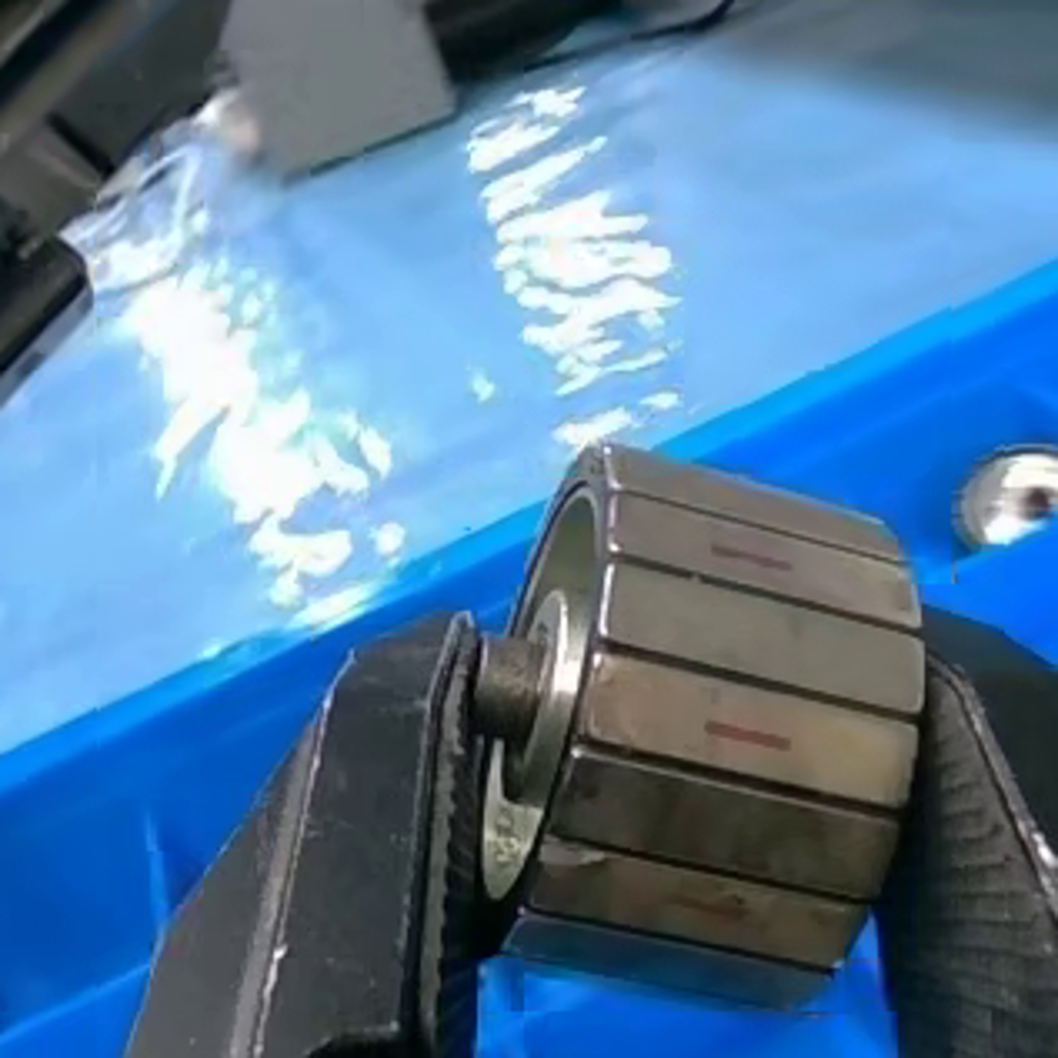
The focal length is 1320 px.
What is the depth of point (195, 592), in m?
0.416
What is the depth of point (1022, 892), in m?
0.066
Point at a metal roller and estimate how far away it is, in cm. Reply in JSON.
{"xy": [699, 699], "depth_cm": 7.8}
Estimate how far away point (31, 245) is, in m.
0.195
